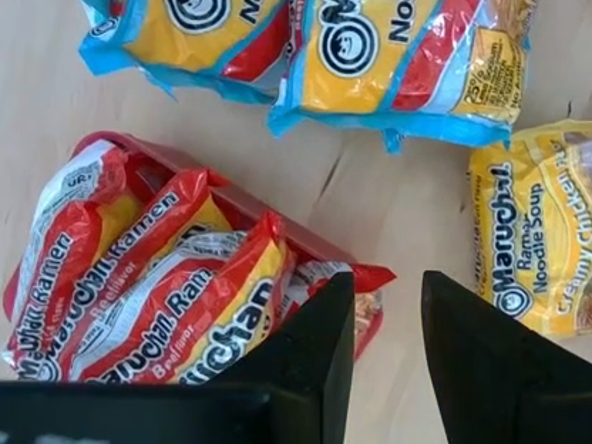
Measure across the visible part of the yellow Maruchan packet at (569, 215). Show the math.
Physical size: about 12.9 cm
Edges: (563, 121), (578, 332)
Apparent size = sqrt((578 - 563)^2 + (332 - 121)^2) = 212 px
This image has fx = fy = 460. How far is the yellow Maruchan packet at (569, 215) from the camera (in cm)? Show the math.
Depth = focal length * physical size / apparent size = 460 * 12.9 / 212 = 28.0 cm
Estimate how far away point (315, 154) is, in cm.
30.2
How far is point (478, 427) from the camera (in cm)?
7.1
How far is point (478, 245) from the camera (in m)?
0.284
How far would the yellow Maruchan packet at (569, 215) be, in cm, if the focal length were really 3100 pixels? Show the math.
Depth = focal length * physical size / apparent size = 3100 * 12.9 / 212 = 188.6 cm
